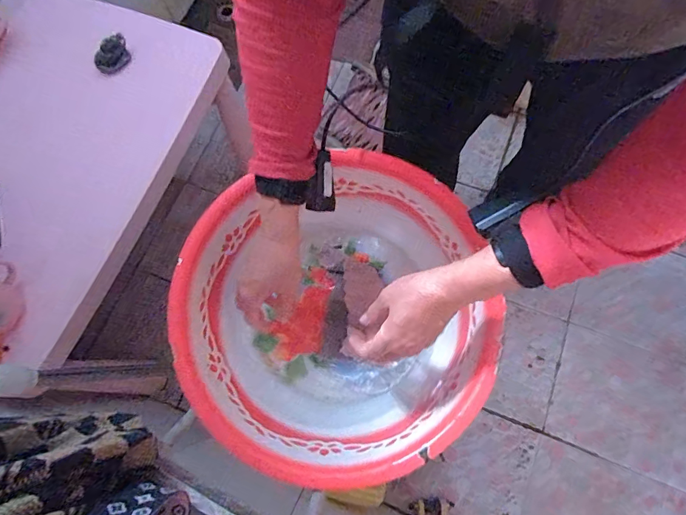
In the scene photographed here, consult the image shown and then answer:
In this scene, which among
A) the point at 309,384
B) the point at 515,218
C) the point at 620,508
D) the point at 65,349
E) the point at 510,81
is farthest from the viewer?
the point at 620,508

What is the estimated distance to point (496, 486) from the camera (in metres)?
0.998

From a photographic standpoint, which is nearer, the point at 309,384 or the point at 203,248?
the point at 203,248

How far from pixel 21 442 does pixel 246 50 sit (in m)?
0.323

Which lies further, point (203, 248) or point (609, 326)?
point (609, 326)

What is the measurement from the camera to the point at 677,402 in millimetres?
1042

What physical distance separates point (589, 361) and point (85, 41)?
150.9 cm

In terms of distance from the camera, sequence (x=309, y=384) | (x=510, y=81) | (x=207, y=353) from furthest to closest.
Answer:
(x=309, y=384), (x=207, y=353), (x=510, y=81)

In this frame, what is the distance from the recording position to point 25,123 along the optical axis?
86.8cm

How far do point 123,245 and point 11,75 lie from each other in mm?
472

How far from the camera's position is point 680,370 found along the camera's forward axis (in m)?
1.061

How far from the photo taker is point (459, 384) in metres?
0.474

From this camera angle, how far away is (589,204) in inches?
12.11

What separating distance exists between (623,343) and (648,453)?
0.888 feet

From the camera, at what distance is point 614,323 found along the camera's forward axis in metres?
1.099

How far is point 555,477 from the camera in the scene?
1.002m

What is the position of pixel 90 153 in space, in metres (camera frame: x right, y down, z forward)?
(-0.609, -0.249, 0.980)

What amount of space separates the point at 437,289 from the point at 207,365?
309 millimetres

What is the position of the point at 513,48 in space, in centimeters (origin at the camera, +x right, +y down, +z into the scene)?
(18.6, -22.9, 44.5)

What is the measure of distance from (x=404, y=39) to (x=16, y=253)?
2.383 feet

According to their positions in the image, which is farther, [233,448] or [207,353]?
[207,353]

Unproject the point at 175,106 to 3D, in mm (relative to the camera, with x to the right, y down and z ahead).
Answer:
(-483, -435, 1174)

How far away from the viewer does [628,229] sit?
0.965 feet
